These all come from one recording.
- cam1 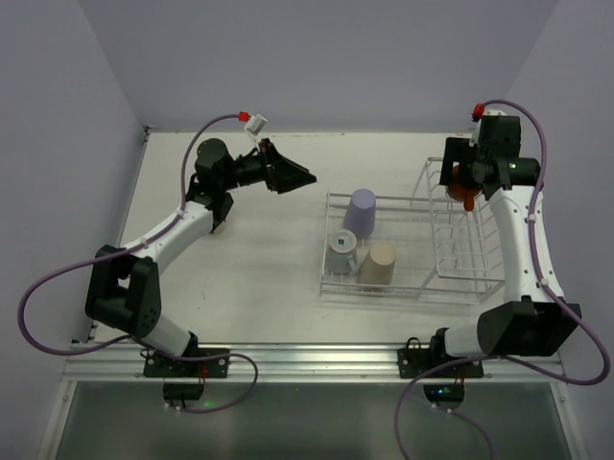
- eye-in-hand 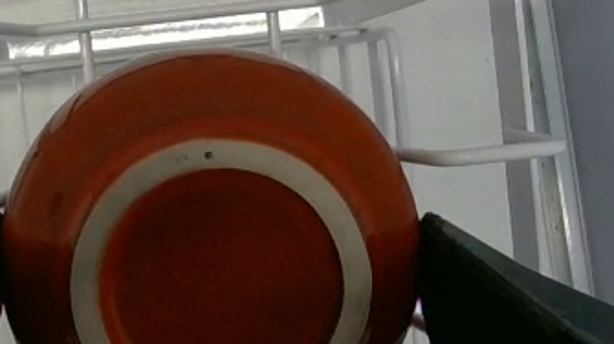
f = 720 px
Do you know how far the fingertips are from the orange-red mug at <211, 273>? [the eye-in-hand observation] About 1.1 inches.
